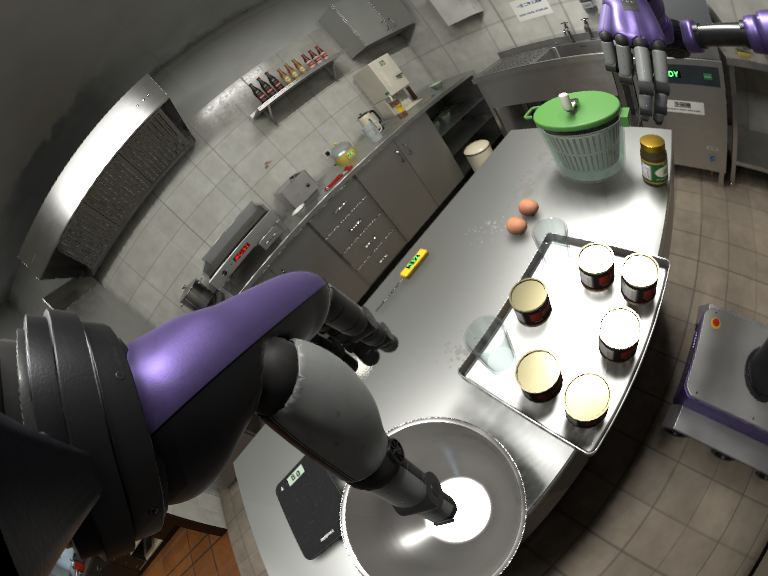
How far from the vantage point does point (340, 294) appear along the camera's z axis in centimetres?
23.8

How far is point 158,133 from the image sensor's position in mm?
1455

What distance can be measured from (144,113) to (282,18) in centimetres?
174.1

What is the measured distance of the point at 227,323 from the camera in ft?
0.346

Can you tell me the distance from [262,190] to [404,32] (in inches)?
93.45

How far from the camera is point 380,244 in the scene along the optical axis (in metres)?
2.273

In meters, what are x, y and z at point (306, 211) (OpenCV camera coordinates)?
(-0.546, -0.539, 1.946)

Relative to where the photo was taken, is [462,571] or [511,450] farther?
[511,450]

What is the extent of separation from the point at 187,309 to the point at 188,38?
2353 millimetres

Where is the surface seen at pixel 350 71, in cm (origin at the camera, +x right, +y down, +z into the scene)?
(-33.0, -213.4, 229.5)

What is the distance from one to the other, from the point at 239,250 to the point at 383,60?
2.066m

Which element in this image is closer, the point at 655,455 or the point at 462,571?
the point at 462,571

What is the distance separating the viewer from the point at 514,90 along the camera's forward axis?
67.18 inches

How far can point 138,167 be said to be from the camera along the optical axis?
1.478 metres

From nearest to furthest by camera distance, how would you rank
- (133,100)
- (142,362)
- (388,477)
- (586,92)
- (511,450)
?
1. (142,362)
2. (388,477)
3. (511,450)
4. (586,92)
5. (133,100)

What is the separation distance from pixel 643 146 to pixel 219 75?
2.788 meters

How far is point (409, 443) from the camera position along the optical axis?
39.7 centimetres

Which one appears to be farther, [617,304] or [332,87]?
[332,87]

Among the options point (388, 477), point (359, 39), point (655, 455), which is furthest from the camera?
point (359, 39)

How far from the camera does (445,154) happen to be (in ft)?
7.784

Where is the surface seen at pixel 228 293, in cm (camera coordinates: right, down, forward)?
(-105.4, 3.7, 177.5)

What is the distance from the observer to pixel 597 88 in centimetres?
120.3

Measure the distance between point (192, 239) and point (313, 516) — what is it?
2.312 metres
